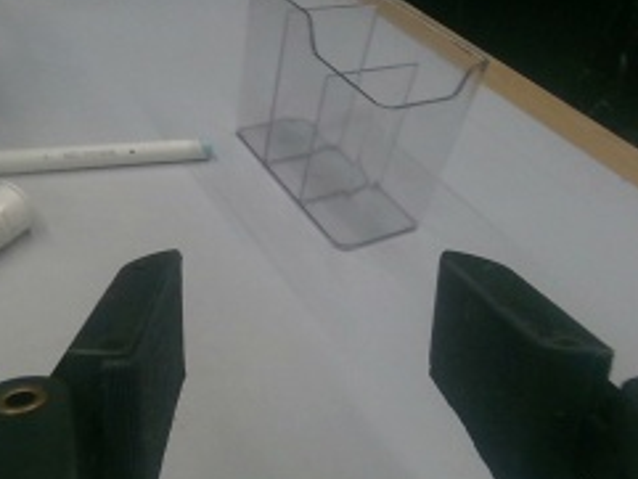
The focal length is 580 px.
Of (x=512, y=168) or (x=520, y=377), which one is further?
(x=512, y=168)

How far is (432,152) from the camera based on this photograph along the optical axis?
1.001 ft

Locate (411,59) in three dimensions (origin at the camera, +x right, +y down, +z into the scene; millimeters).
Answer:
(48, -96, 320)

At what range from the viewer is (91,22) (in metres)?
0.458

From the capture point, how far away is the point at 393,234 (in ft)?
1.094

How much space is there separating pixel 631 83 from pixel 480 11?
0.769 meters

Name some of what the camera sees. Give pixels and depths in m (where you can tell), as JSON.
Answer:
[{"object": "white pen", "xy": [75, 154], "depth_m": 0.310}, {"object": "clear three-bay organizer", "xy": [356, 88]}]

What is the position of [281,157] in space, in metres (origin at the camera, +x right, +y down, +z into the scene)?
(-0.022, -0.048, 0.337)

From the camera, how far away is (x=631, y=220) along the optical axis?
0.397 metres

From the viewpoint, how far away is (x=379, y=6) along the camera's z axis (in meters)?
0.330

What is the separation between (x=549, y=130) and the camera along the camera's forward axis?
0.471 meters

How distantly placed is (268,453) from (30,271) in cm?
13.8

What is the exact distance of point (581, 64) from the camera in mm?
1563

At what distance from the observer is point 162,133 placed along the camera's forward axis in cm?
36.1

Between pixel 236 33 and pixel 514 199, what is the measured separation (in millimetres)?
274

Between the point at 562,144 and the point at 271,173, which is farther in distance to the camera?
the point at 562,144

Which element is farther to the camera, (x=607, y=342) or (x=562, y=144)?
(x=562, y=144)

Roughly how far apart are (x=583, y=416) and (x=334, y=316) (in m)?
0.204
